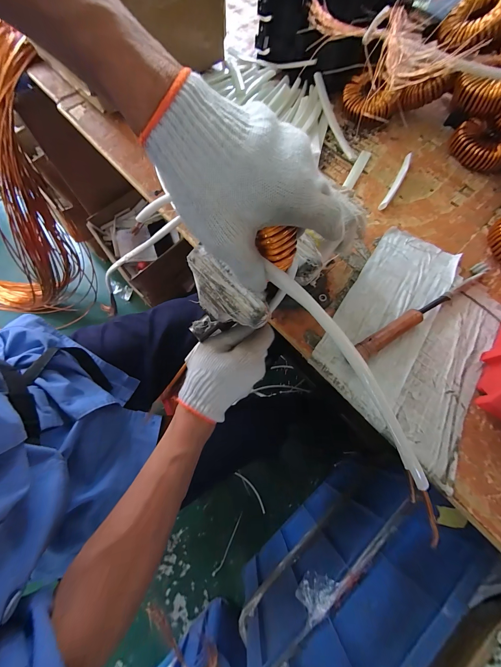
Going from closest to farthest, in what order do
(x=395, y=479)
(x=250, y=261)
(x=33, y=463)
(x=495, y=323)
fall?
(x=250, y=261), (x=33, y=463), (x=495, y=323), (x=395, y=479)

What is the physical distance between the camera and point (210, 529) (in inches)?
38.63

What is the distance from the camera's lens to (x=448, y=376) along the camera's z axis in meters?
0.364

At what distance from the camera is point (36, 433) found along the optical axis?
0.345 metres

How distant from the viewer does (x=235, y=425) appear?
1.061m

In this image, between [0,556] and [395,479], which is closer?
[0,556]

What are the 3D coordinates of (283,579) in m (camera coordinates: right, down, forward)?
(0.083, 0.623, 0.716)

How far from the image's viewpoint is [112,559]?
9.71 inches

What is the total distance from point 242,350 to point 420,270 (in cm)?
32.2

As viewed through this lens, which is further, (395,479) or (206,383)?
(395,479)

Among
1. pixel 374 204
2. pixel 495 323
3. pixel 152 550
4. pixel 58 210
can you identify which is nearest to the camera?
pixel 152 550

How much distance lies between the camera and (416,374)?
36.4 cm

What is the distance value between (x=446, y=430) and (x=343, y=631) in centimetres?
39.6

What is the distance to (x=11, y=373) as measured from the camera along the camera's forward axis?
1.246ft

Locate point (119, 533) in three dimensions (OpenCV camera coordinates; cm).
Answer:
(-12.6, 18.9, 25.9)

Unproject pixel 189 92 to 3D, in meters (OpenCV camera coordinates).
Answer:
(-0.035, -0.137, 0.139)

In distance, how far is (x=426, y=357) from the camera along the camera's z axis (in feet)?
1.222

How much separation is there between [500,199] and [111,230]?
3.704 feet

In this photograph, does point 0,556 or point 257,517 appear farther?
point 257,517

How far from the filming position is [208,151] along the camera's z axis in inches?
5.82

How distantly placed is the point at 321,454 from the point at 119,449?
0.827m

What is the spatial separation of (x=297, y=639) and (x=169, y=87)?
2.582 ft

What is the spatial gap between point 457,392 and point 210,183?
0.393m
